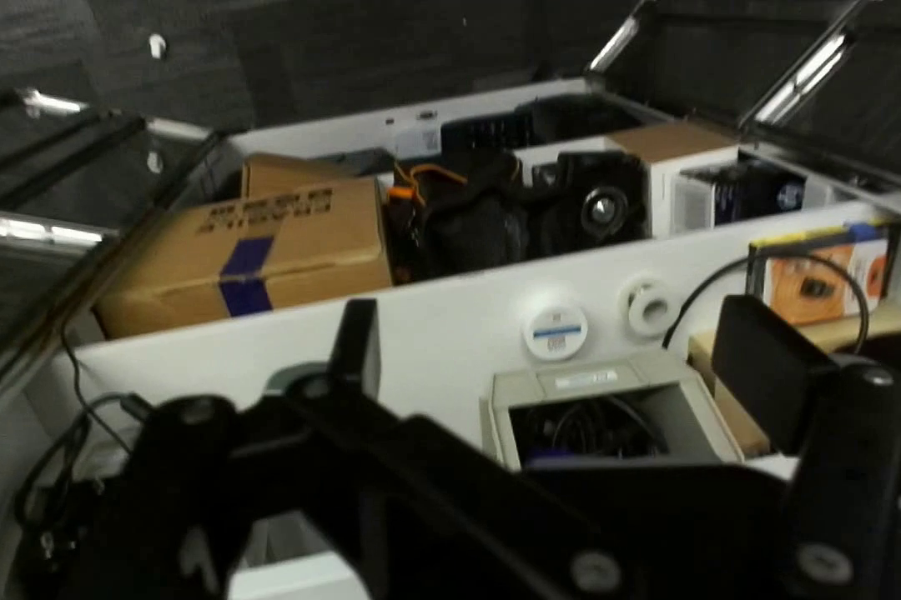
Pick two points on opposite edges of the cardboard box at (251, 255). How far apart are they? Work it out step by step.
Physical size ≈ 32.4 cm
Opposite edges: (117, 280), (381, 231)
Size in the image = √((381 - 117)² + (280 - 231)²) = 269 px
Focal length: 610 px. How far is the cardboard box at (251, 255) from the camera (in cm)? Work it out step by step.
Depth = focal length · physical size / size in the image = 610 · 32.4 / 269 = 73.5 cm
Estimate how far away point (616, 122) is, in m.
1.08
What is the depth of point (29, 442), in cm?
59.2
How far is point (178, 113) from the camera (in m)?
1.32
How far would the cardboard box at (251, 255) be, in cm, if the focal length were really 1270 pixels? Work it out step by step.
Depth = focal length · physical size / size in the image = 1270 · 32.4 / 269 = 153.0 cm
